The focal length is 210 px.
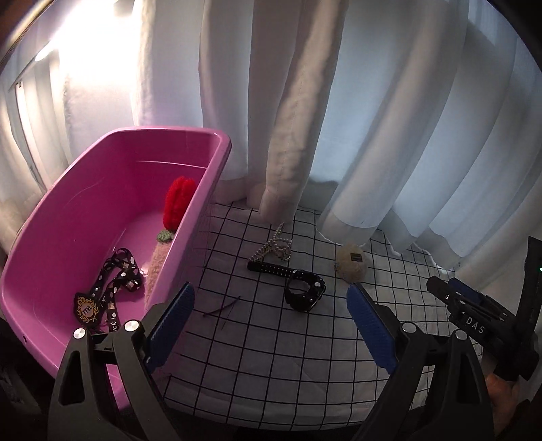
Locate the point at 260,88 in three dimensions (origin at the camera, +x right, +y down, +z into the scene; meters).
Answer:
(-0.016, -0.201, 0.258)

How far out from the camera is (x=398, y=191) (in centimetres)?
29.5

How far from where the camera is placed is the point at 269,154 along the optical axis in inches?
13.14

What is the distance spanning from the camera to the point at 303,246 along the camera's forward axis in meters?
0.405

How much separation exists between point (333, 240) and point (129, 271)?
0.384m

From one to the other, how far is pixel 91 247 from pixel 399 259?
0.642m

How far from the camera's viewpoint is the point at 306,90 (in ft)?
0.749

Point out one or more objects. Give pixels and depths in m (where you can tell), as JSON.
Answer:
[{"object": "pearl necklace", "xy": [278, 246]}, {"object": "thin hair pin", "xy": [222, 308], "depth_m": 0.303}, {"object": "pink bin", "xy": [217, 170], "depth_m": 0.222}]

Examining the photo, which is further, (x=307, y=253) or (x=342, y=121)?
(x=307, y=253)

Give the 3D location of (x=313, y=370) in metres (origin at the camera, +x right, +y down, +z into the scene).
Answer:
(0.064, 0.217, 0.257)

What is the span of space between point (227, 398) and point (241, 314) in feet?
0.450

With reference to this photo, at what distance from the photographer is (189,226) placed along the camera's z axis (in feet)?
0.545

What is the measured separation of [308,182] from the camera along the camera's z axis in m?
0.428

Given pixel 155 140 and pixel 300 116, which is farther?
pixel 155 140

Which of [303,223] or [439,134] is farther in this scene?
[303,223]

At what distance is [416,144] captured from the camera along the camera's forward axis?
0.761ft

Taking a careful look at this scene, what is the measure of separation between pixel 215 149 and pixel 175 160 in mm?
88

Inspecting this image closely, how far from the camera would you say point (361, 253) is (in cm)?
36.3
